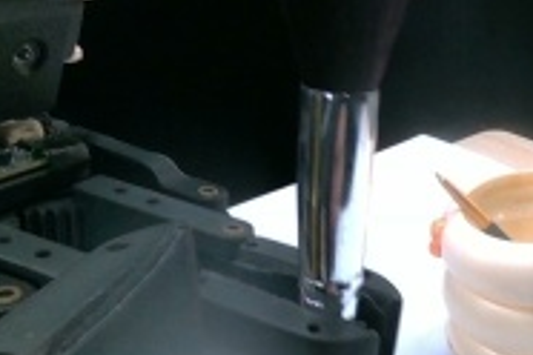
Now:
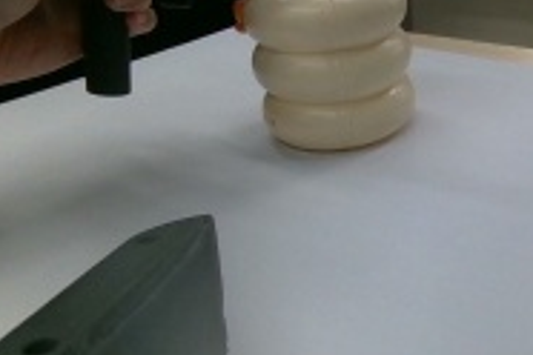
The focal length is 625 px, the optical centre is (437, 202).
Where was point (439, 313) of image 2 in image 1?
out of view
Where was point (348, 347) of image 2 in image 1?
out of view
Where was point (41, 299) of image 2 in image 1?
out of view
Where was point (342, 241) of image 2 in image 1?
out of view
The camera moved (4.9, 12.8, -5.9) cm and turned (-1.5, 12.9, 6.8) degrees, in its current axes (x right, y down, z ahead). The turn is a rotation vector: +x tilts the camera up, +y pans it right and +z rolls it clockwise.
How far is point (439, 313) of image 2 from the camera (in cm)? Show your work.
Match in image 1: out of view, so can't triangulate
Estimated depth ≈ 25.8 cm
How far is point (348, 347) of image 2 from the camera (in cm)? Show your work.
Match in image 1: out of view, so can't triangulate
Estimated depth ≈ 24.6 cm
